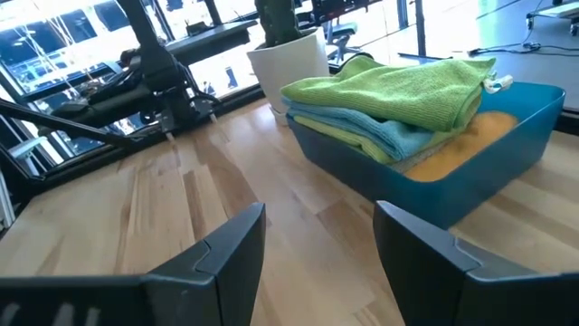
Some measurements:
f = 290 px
Is the surface at column 403, row 272 or is the bin near column 398, row 187 the farther one from the camera? the bin near column 398, row 187
So how far away from us is the surface at column 243, row 177 in this picture? Roughly is fine. Write numbers in words. forty-four centimetres
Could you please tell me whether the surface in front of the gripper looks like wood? Yes, it has a wood-grain look.
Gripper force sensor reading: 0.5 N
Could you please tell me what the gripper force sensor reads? The gripper force sensor reads 0.5 N.
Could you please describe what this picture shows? A robot gripper is over a wooden surface with a blue bin of folded green and blue cloths, a white plant pot and black equipment near bright windows.
Let me know the depth of the surface at column 339, row 89. Roughly is fine. Write numbers in words. thirty-three centimetres
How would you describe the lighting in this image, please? Bright, with overexposed windows.
